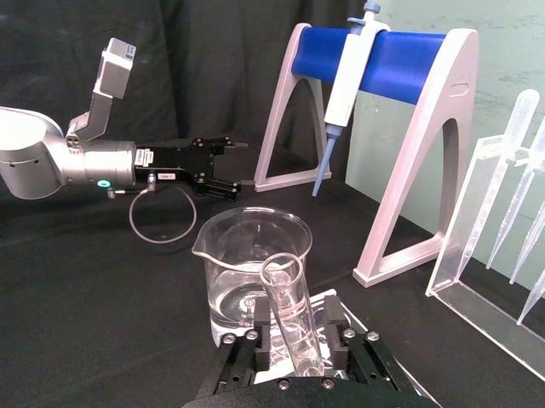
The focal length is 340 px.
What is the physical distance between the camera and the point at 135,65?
72.2cm

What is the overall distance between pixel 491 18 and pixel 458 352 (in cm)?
61.9

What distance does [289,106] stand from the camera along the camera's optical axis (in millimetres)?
905

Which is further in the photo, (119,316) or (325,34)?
(325,34)

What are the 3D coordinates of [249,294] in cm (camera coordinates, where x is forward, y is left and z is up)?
(26.0, 1.7, -7.0)

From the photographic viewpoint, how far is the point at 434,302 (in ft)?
1.25

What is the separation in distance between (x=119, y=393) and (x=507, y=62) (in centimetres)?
78.2

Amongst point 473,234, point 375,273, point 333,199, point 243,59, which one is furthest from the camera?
point 243,59

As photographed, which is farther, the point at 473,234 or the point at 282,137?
the point at 282,137

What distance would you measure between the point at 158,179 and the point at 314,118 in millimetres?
316

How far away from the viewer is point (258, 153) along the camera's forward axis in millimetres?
781

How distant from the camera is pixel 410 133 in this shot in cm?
33.5

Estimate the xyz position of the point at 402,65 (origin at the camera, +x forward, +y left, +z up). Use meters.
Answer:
(0.357, -0.140, 0.150)

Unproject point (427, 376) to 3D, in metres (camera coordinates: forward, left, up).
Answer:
(0.301, -0.141, -0.155)

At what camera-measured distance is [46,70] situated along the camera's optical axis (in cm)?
66.5

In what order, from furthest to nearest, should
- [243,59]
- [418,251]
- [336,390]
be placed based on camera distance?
[243,59]
[418,251]
[336,390]

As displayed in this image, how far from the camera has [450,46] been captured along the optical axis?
0.30 m

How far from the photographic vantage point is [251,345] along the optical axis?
0.435ft

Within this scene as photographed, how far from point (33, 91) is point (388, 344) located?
0.78 m

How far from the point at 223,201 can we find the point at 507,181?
565 mm

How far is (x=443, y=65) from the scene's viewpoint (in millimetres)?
306

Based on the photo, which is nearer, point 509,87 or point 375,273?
point 375,273

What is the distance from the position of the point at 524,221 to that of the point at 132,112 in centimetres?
86.4
